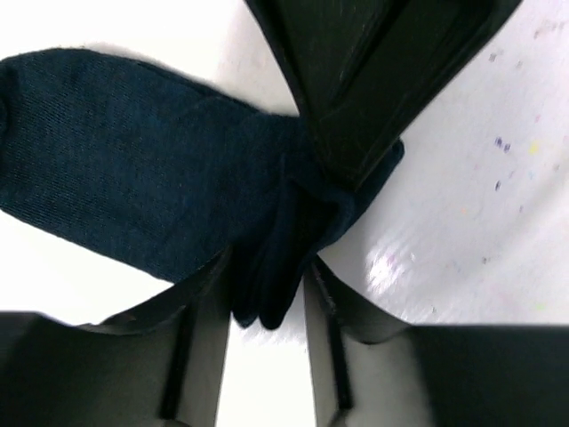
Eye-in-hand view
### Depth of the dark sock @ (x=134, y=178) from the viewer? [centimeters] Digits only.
14.8

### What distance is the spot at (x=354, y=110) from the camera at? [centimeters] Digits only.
11.0

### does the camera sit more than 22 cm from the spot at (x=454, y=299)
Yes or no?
no

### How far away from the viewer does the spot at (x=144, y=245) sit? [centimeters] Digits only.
15.2

